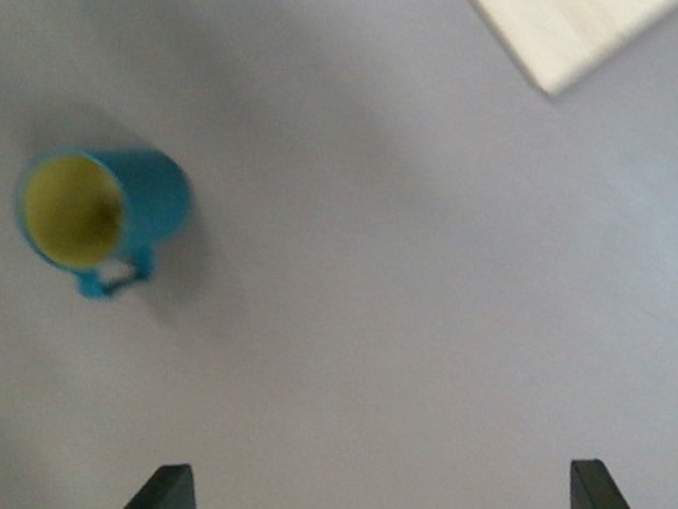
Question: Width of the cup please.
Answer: ~4.5 inches.

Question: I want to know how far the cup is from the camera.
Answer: ~19.2 inches.

